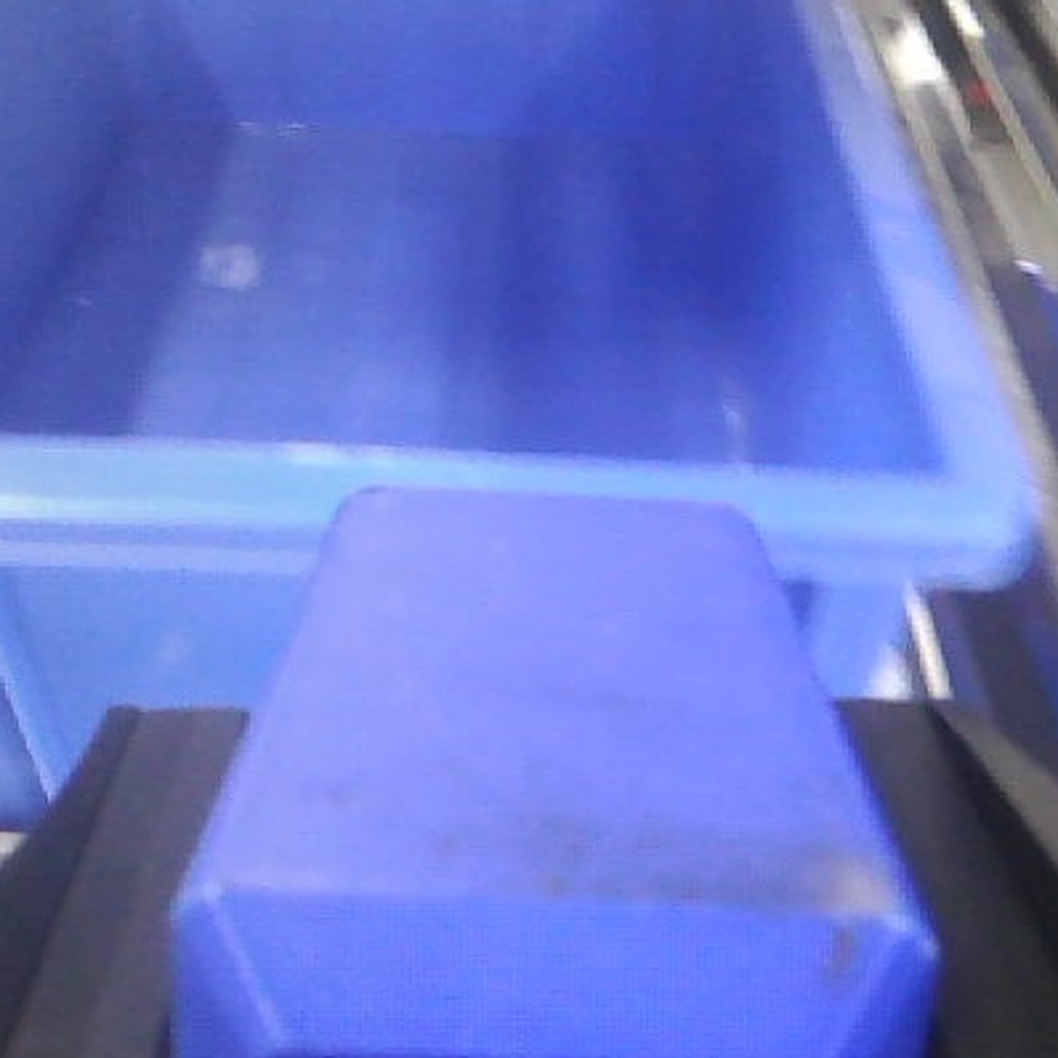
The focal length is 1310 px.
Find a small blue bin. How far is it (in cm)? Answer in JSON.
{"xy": [546, 851], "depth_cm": 6.9}
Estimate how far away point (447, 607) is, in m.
0.096
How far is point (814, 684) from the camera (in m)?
0.087
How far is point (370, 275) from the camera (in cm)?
63.1
